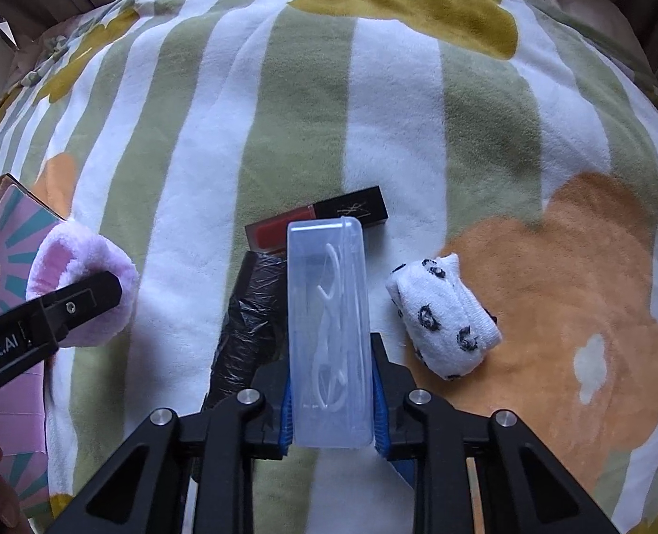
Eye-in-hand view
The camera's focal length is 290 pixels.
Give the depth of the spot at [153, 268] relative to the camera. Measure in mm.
The camera is 181 millimetres from the spot at [153, 268].

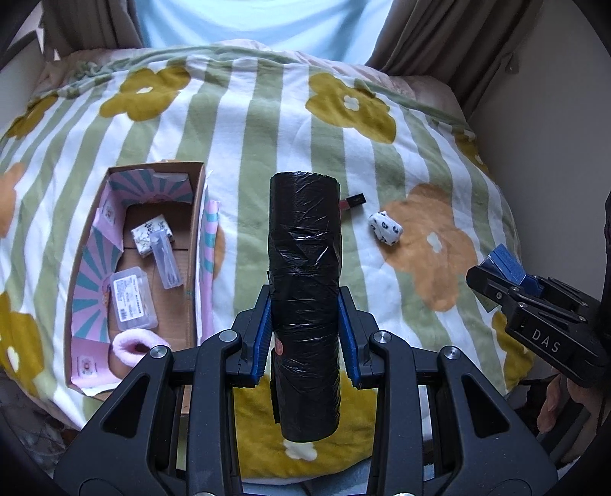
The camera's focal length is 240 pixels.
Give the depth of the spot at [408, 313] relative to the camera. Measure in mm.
The camera is 373 millimetres from the spot at [408, 313].

